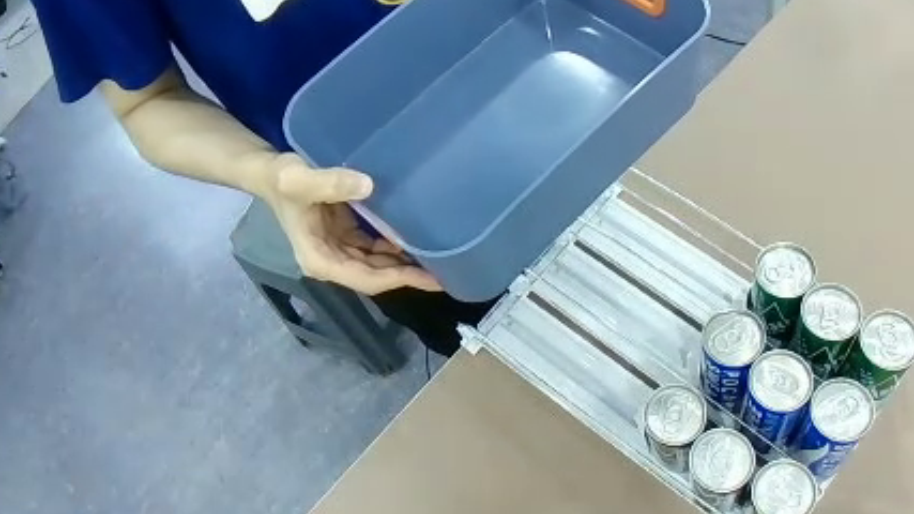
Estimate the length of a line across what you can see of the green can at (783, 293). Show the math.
Actual size ~ 4.3 cm
Opposite edges: (753, 281), (801, 300)
Size in pixels = sqrt((801 - 753)**2 + (300 - 281)**2) = 52 px
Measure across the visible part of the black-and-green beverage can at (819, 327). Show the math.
Actual size ~ 4.6 cm
Opposite edges: (799, 317), (849, 342)
Size in pixels = sqrt((849 - 799)**2 + (342 - 317)**2) = 56 px
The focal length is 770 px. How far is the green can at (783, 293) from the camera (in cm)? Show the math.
Distance = focal length * actual size / size in pixels = 770 * 4.3 / 52 = 63.7 cm
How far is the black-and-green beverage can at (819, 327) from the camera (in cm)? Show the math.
Distance = focal length * actual size / size in pixels = 770 * 4.6 / 56 = 63.2 cm
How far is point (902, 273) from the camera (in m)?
0.746
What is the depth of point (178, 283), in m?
2.025
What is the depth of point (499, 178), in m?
0.580
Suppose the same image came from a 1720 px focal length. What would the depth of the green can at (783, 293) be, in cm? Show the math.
Distance = focal length * actual size / size in pixels = 1720 * 4.3 / 52 = 142.2 cm
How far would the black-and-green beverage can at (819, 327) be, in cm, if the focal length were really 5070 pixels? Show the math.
Distance = focal length * actual size / size in pixels = 5070 * 4.6 / 56 = 416.5 cm
